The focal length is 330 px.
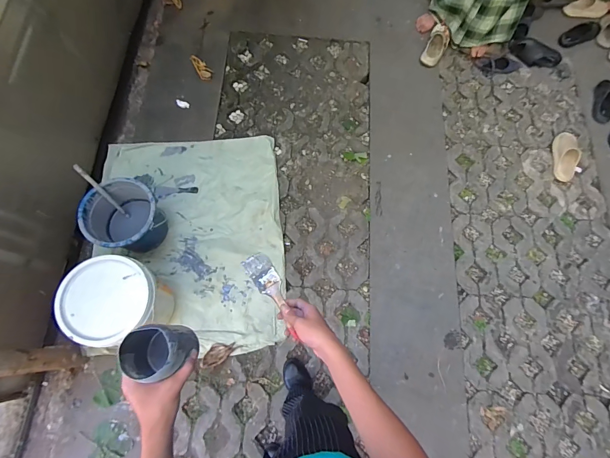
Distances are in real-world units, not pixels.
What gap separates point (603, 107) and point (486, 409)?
1780mm

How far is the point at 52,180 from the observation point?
1.346 meters

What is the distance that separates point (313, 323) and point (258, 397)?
101.8cm

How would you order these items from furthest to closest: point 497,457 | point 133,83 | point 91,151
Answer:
point 133,83
point 91,151
point 497,457

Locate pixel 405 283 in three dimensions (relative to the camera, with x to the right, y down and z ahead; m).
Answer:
(0.469, 0.253, 1.501)

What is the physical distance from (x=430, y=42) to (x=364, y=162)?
886 millimetres

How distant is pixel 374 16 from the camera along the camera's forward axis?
2039 mm

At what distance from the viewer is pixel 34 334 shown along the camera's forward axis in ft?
4.545

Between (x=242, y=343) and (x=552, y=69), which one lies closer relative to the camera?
(x=242, y=343)

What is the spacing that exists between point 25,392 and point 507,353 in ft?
6.819

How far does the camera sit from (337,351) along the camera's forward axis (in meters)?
0.533

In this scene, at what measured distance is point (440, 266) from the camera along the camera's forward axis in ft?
5.001

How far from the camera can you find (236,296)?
1.500 meters

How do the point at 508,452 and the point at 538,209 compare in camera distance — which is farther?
the point at 538,209

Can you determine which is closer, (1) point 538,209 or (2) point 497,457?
(2) point 497,457

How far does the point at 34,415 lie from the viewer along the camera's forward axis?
1.410m

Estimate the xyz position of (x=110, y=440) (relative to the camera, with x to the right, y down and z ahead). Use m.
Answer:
(-0.813, 0.883, 1.370)

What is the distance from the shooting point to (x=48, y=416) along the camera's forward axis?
1.416 metres

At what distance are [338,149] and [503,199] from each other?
0.885 meters

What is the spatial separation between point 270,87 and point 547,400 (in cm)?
203.5

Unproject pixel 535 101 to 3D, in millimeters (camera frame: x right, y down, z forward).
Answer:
(1347, -743, 1884)

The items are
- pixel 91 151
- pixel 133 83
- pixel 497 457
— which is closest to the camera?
pixel 497 457

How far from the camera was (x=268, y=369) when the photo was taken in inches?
55.78
